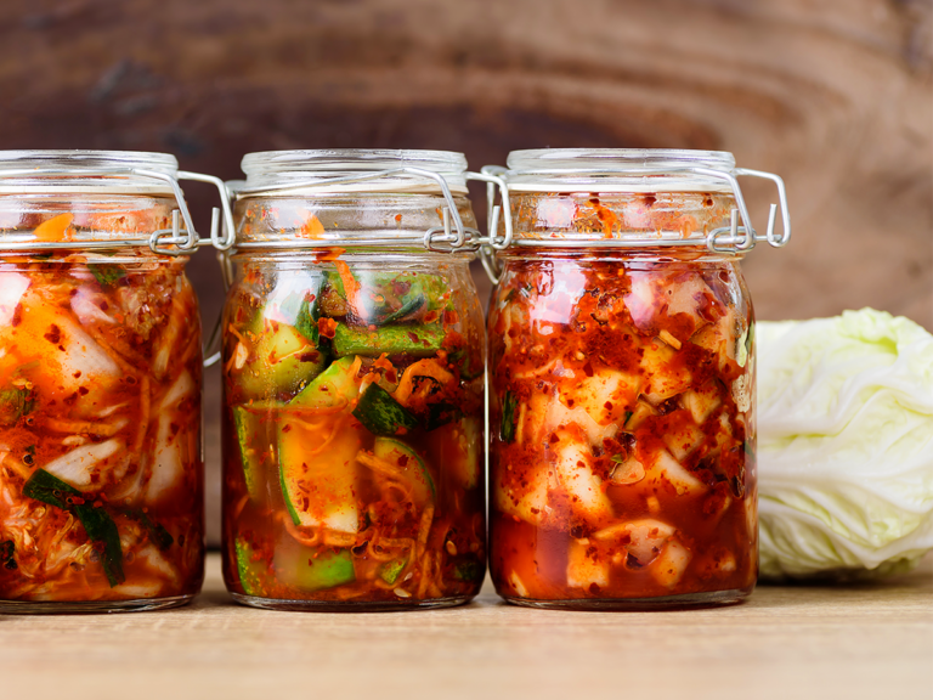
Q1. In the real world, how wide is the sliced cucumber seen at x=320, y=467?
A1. 2.3 centimetres

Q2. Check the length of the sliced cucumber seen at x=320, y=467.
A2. 3.8 centimetres

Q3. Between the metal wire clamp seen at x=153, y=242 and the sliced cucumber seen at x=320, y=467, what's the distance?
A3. 9.1 centimetres

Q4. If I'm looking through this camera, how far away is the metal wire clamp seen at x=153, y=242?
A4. 61.1 centimetres

